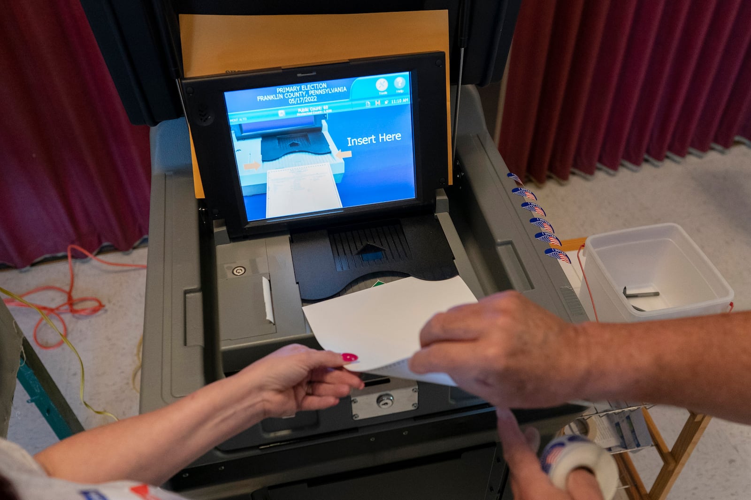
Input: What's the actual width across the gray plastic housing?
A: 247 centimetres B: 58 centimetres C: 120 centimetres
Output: B
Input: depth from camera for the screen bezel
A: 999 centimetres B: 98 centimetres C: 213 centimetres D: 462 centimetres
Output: B
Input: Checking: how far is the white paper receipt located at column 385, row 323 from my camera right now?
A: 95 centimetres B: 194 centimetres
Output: A
